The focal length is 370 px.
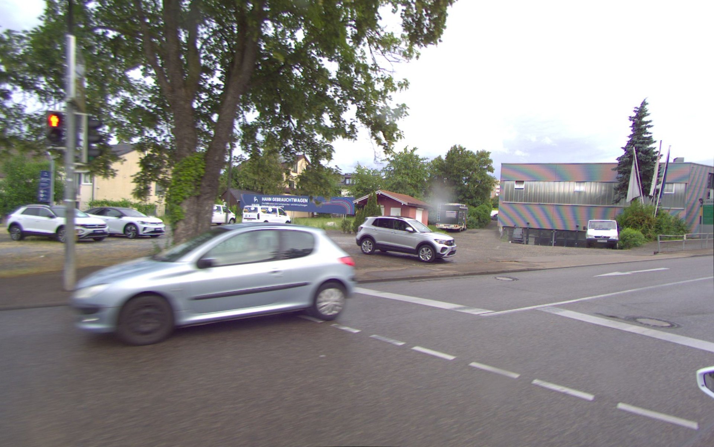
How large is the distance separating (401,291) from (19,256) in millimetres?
10957

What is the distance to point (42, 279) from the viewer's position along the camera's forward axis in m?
7.09

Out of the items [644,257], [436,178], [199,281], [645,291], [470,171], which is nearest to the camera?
[199,281]

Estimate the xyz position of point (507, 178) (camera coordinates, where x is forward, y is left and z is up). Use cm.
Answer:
(4247, -1716, 527)

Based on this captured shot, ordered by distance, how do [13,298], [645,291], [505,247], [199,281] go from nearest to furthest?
1. [199,281]
2. [13,298]
3. [645,291]
4. [505,247]

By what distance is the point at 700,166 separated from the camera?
120 ft

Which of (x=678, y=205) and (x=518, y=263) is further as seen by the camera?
(x=678, y=205)

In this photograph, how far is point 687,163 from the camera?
35873mm

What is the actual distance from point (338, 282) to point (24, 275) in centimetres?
665

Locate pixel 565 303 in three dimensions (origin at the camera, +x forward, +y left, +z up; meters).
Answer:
(7.04, -3.95, -1.43)

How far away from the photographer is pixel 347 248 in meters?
5.86

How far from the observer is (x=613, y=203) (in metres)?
38.2

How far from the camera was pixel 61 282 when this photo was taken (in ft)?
23.0

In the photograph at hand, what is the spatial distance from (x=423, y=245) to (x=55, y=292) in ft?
35.4

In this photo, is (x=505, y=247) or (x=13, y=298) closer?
(x=13, y=298)

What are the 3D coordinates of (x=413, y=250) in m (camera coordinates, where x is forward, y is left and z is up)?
(14.21, -2.08, -0.89)

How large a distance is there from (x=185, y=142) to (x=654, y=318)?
10307mm

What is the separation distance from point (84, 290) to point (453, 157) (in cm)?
6080

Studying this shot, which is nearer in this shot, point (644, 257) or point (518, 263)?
point (518, 263)

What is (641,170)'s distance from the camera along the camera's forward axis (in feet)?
107

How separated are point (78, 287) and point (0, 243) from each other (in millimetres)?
10849

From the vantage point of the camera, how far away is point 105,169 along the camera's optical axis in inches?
449

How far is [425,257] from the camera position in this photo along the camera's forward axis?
13.9 m
